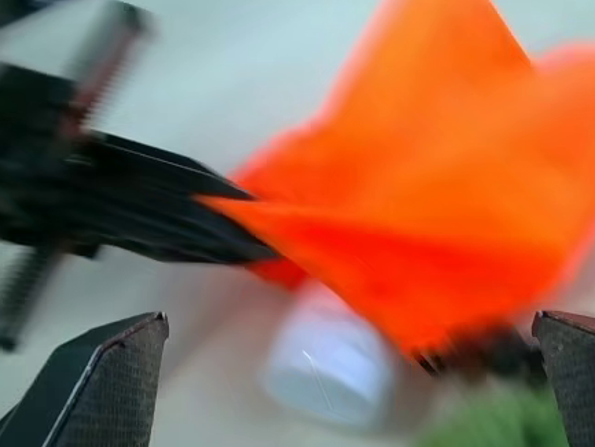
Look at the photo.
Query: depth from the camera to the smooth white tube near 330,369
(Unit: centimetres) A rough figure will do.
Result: roughly 17 centimetres
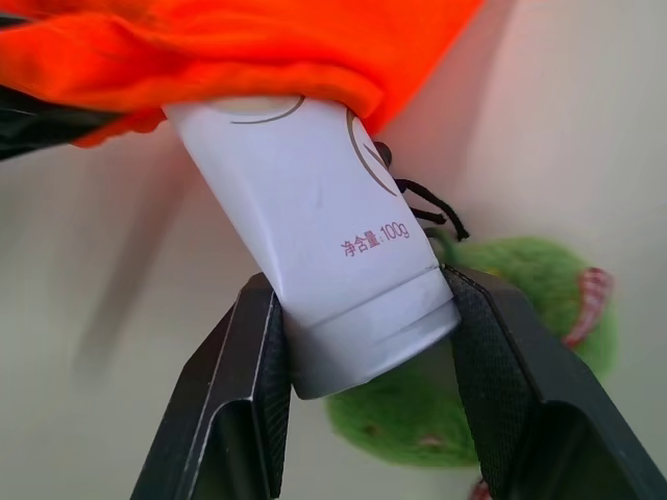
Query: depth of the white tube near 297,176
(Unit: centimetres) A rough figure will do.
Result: roughly 9 centimetres
